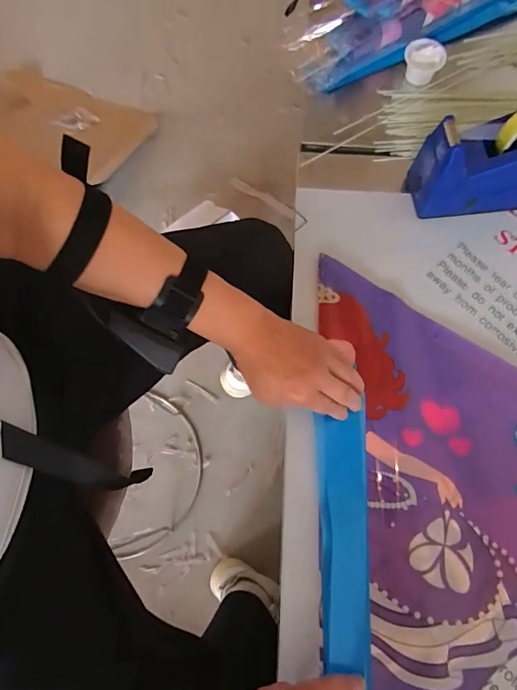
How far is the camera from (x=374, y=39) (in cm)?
54.8

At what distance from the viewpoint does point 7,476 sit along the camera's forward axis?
0.307m

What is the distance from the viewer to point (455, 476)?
15.61 inches

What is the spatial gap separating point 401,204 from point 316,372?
0.271m

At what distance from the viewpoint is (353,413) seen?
1.384 feet

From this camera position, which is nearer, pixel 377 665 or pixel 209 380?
pixel 377 665

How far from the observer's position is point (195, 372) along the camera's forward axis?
0.894 metres

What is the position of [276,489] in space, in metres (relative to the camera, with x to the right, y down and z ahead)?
(0.041, 0.307, 0.817)

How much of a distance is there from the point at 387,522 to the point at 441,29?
0.649 metres

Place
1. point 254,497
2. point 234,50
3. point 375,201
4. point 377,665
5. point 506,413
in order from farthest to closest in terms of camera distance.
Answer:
point 234,50
point 254,497
point 375,201
point 506,413
point 377,665

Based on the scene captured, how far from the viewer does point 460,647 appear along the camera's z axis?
0.347m

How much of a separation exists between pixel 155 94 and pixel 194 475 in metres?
1.011

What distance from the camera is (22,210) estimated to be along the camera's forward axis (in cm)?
27.4

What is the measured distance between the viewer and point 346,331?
0.458 metres

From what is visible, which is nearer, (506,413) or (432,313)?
(506,413)

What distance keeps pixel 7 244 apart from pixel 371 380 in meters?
0.351

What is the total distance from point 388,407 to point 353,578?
6.94 inches

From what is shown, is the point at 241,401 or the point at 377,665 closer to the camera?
the point at 377,665

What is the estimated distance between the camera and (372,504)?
0.396 meters

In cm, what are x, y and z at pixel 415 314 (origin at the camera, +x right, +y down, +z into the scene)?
(18.0, -3.1, 45.5)

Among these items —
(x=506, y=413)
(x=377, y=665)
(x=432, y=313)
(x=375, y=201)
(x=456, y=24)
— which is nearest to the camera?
(x=377, y=665)

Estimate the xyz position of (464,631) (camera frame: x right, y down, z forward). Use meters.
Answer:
(0.196, 0.272, 0.352)

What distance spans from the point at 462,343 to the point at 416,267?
10.5 centimetres
